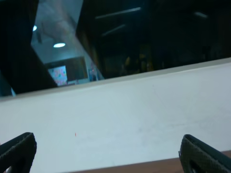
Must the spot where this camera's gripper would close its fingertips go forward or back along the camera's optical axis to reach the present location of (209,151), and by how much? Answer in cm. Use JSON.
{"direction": "back", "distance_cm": 2.1}

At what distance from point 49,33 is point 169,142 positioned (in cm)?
70.0

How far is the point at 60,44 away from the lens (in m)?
0.674

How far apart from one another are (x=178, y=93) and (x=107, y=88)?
0.956ft

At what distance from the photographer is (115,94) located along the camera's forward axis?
0.659m

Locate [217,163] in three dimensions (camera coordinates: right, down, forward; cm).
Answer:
(4.2, 3.2, 6.7)

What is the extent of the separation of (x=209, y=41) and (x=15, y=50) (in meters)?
0.845

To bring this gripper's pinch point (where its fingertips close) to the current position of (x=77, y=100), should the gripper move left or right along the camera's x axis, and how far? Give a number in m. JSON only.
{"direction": "left", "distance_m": 0.157}

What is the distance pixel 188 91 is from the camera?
25.74 inches

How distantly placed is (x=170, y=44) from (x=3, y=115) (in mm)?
797

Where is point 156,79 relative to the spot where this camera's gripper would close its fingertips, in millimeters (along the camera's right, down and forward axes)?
(176, -64, 558)

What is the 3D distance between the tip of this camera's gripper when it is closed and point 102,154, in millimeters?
639

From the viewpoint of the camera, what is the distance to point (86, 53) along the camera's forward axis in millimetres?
675

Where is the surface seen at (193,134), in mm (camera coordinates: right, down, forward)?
(325, 202, 666)

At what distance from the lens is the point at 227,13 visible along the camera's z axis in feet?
2.164

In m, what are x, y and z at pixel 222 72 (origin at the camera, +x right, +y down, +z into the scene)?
(0.430, -0.055, 0.651)

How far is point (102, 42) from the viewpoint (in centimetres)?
67.1

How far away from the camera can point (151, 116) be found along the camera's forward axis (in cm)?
66.1

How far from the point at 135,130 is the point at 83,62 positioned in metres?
0.365

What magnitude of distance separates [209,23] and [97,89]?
539mm

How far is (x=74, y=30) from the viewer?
26.29 inches

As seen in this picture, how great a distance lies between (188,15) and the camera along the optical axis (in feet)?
2.165
